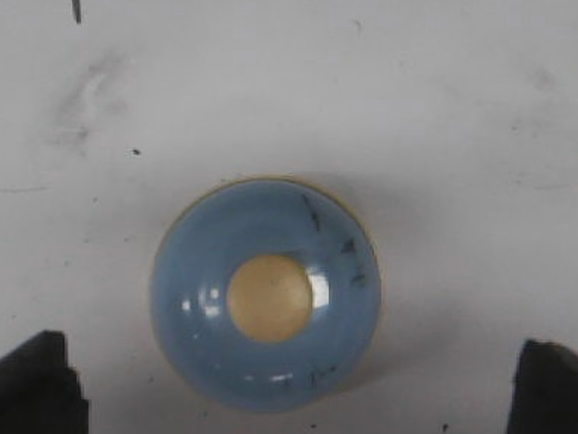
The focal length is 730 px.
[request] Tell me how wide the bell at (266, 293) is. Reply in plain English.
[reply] Side to side, the width of the bell at (266, 293) is about 5.7 cm.
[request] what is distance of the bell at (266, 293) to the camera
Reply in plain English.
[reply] Judging by eye, the bell at (266, 293) is 16.6 cm from the camera.
